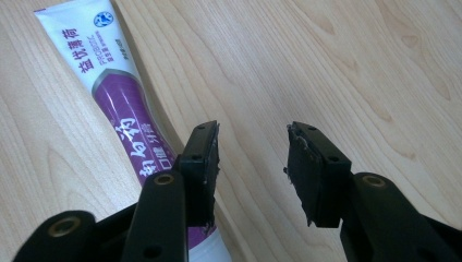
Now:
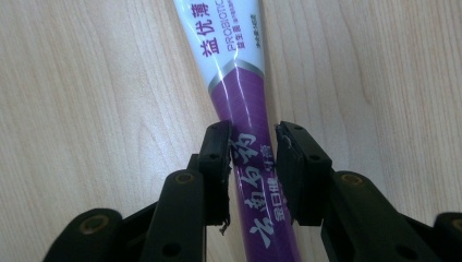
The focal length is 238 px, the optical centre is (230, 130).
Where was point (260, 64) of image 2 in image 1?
[131, 70]
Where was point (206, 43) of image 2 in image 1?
[82, 63]
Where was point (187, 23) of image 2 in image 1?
[66, 54]
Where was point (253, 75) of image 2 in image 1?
[126, 78]
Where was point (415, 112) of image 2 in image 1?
[269, 81]
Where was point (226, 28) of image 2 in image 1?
[96, 51]
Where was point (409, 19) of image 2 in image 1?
[239, 22]
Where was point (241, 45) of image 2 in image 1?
[110, 59]
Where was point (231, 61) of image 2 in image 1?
[105, 70]
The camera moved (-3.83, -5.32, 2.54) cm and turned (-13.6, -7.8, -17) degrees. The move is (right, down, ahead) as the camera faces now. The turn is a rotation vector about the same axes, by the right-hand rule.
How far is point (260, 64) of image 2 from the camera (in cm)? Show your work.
In image 1: (131, 70)
Lens distortion: small
Without the rotation = (131, 70) rotated by (13.6, 7.8, 17) degrees = (190, -15)
Parallax in y = -15 − 64 = -79 px
Pixels from centre = -15 − 130 = -145 px
Depth = (focal length × move down − pixels from centre × move ahead) / parallax = (238 × (-5.32) − (-145) × 2.54) / (-79) = (-1266.16 − (-368.3)) / (-79) = -897.86 / (-79) = 11.4 cm
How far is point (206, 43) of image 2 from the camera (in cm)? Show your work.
In image 1: (82, 63)
Lens distortion: small
Without the rotation = (82, 63) rotated by (13.6, 7.8, 17) degrees = (144, -35)
Parallax in y = -35 − 43 = -78 px
Pixels from centre = -35 − 130 = -165 px
Depth = (focal length × move down − pixels from centre × move ahead) / parallax = (238 × (-5.32) − (-165) × 2.54) / (-78) = (-1266.16 − (-419.1)) / (-78) = -847.06 / (-78) = 10.9 cm
